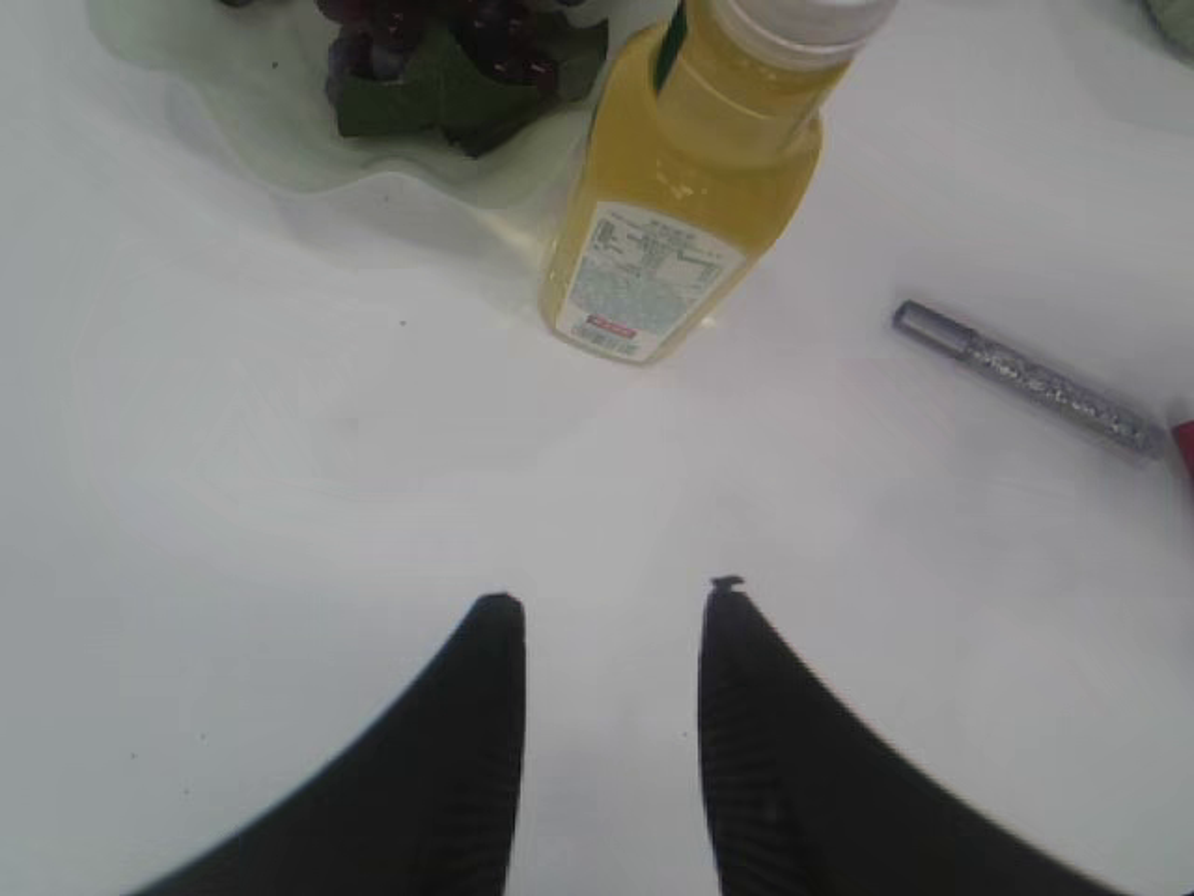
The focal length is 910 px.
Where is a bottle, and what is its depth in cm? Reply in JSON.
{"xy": [689, 176], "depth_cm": 22.9}
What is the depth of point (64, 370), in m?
0.320
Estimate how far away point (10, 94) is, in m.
0.336
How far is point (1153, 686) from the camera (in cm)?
37.6
